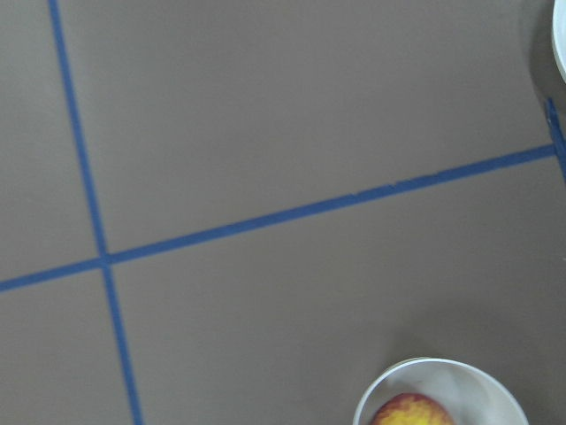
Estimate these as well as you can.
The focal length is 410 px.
Prompt: Which of point 38,233 and point 478,264 is at the greater distance from the camera?
Response: point 38,233

Prompt: From this vantage point, how far off is point 306,30?
Response: 34.5 cm or so.

Prompt: For this image, determine the depth of point 263,327.
Response: Roughly 33.8 cm.

Prompt: What's the z-distance of point 348,177 from the camera?
Response: It's about 33.4 cm away.

